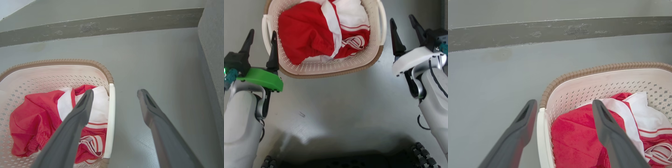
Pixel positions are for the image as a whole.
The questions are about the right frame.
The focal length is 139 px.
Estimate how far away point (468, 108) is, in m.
0.344
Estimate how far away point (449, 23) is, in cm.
37.8
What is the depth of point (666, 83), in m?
0.277
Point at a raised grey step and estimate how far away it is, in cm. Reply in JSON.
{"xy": [549, 30], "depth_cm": 43.6}
